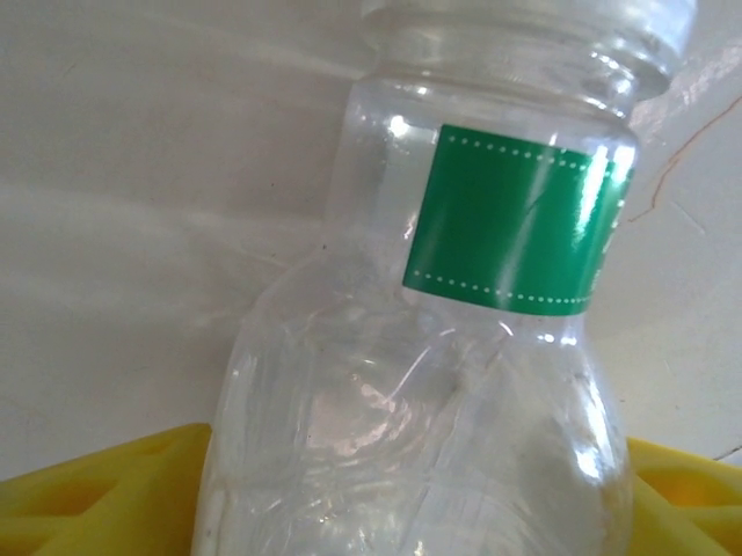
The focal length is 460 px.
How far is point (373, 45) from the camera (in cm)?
8.0
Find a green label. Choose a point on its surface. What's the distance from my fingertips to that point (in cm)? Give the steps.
Where the fingertips would meet: pixel (379, 446), depth ~ 9.4 cm
Green label: pixel (518, 219), depth ~ 7.6 cm
Ahead = object depth - fingertip depth = 7.6 - 9.4 = -1.8 cm
Right of the fingertips ~ 2.3 cm
Down from the fingertips ~ -4.4 cm
Total distance = sqrt(ahead**2 + right**2 + down**2) = sqrt((-1.8)**2 + 2.3**2 + (-4.4)**2) = 5.3 cm
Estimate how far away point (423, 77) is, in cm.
8.0
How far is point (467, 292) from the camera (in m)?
0.080
